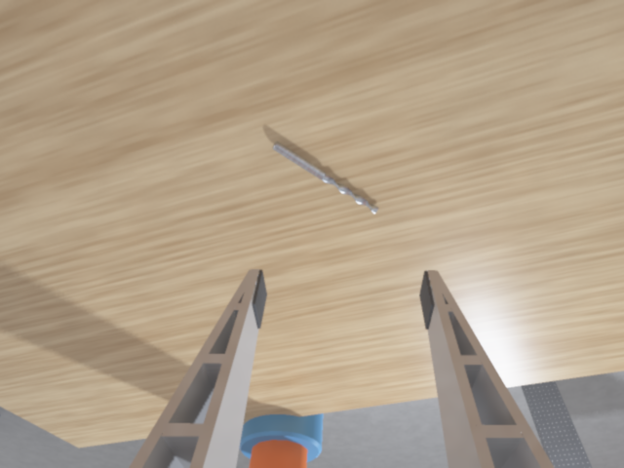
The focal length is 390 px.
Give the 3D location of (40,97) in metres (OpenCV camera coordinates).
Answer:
(-0.131, -0.067, 0.202)

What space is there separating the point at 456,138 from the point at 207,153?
13.2 cm

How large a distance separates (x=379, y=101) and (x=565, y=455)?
1.372 meters

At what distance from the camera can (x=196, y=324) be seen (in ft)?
1.045

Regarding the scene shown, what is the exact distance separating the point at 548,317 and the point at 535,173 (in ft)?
0.458

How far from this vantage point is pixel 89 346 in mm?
347

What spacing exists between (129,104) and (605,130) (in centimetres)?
24.0

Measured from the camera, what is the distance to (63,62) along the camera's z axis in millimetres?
190

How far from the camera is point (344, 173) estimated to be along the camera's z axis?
21.7cm

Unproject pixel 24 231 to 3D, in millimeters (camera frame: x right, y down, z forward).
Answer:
(-179, -2, 263)

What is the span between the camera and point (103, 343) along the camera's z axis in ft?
1.126

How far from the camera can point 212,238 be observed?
25.6cm

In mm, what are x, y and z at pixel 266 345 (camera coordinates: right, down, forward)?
(-37, 93, 333)

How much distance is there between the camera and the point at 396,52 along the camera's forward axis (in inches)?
6.85

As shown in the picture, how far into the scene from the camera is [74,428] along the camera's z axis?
1.508 feet

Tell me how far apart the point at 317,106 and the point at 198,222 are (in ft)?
0.350

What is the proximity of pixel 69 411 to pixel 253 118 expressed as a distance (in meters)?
0.403

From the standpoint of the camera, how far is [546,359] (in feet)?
1.069
